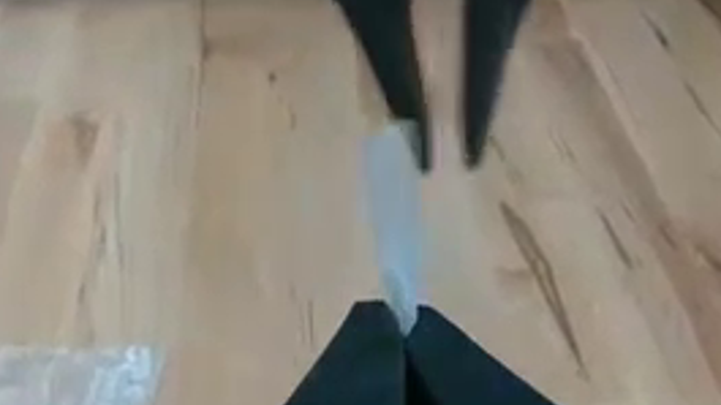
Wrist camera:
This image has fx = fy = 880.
[request] Estimate the distance that separates point (621, 72) and point (716, 313). I need it in inches.
[reply] Just about 7.2 inches.
[request] What distance is there between point (121, 284) and point (99, 93)? I need it in inches.
[reply] Just about 5.9 inches.
[request] Tell me the distance from the camera to point (621, 72). I need it in inches.
[reply] 20.0 inches or so.
[request] Can you tell how far point (99, 93) is from the camera? I need it in inches.
[reply] It's roughly 19.1 inches from the lens.
[request] how far is point (548, 1) from point (148, 58) in real life
I need it in inches.
[reply] About 10.0 inches.
[request] does point (548, 1) sit closer to the lens than point (716, 313) does
(Y/N)
[reply] N
[request] depth of point (121, 284)
I need it in inches.
[reply] It's roughly 14.9 inches from the lens.
